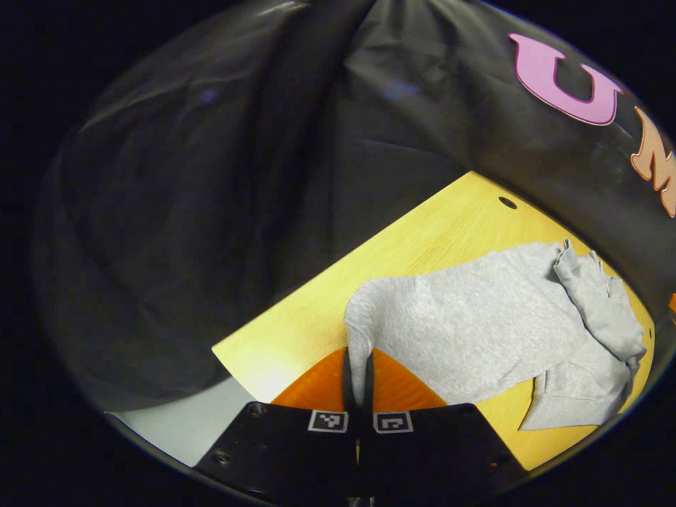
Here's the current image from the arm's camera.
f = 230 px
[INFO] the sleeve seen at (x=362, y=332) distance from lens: 143 millimeters
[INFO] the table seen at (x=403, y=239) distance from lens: 266 millimeters
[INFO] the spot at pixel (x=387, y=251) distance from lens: 247 millimeters
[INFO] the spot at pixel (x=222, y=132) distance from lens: 280 millimeters
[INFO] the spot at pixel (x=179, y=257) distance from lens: 341 millimeters
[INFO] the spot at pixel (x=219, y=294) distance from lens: 477 millimeters
